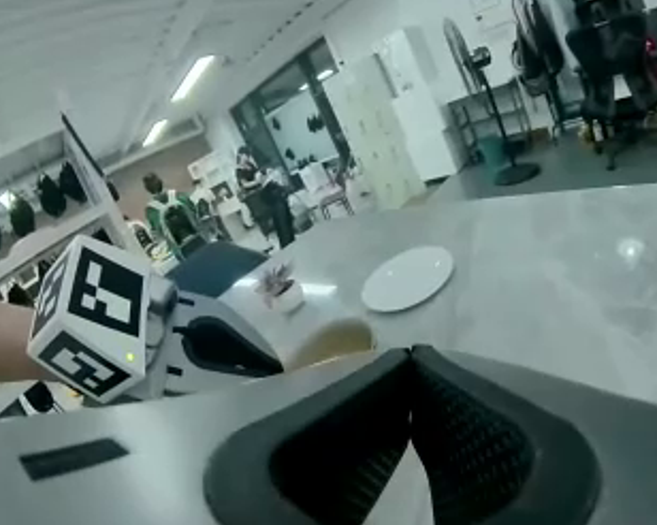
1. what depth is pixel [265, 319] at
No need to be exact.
26in
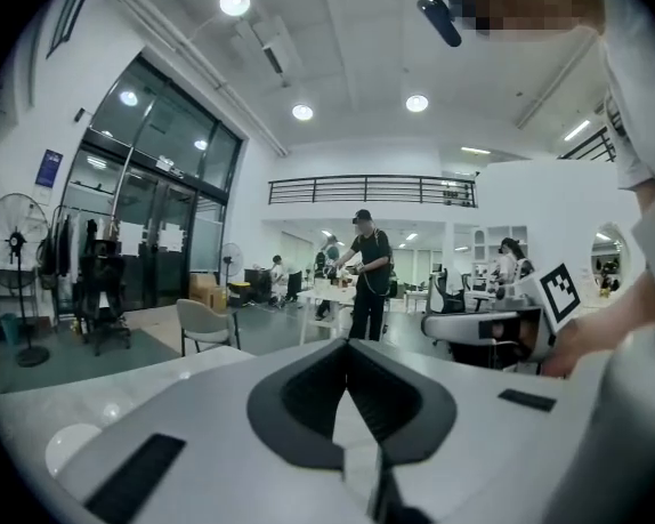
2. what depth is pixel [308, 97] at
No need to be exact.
145in
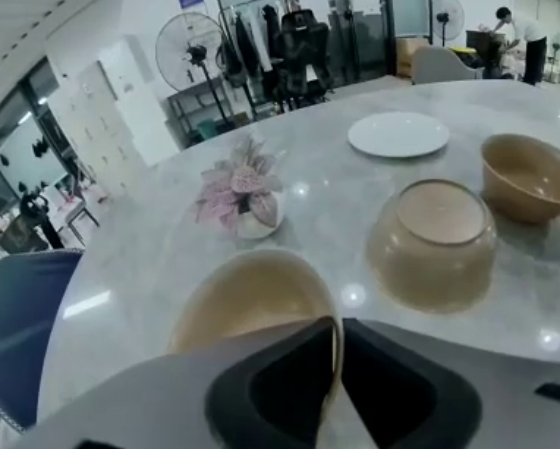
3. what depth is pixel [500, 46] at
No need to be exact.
71in
